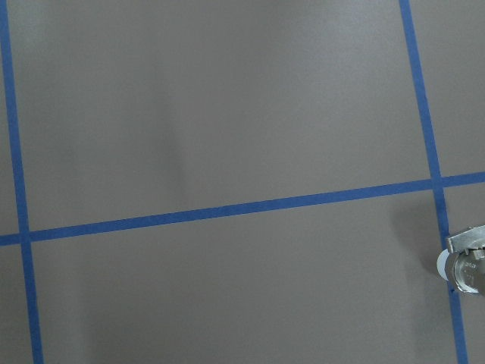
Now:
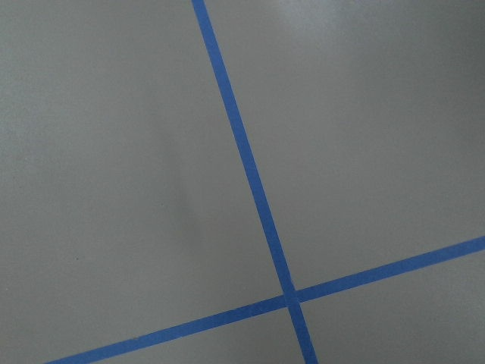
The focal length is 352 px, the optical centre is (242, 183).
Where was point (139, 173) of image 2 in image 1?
out of view
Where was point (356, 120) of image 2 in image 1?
[110, 102]
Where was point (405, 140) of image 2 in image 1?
[144, 126]
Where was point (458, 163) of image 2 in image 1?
[182, 152]
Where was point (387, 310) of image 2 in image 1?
[103, 260]
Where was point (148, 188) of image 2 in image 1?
out of view
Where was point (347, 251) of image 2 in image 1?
[81, 207]
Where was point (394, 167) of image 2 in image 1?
[132, 146]
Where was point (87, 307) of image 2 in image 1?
out of view
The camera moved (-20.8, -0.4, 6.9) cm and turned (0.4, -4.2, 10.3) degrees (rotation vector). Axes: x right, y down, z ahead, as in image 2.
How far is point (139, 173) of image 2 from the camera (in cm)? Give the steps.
In image 1: out of view, so can't triangulate
Depth by eye ≈ 30.1 cm
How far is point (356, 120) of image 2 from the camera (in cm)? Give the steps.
In image 1: (110, 102)
Lens distortion: small
Corrected for the turn = (110, 102) rotated by (-0.4, 4.2, -10.3) degrees = (127, 129)
Parallax in x = 127 - 356 = -229 px
Pixels from centre = 127 - 242 = -115 px
Depth = (focal length × move right - pixels from centre × move ahead) / parallax = (352 × (-20.8) - (-115) × 6.9) / (-229) = (-7321.6 - (-793.5)) / (-229) = -6528.1 / (-229) = 28.5 cm
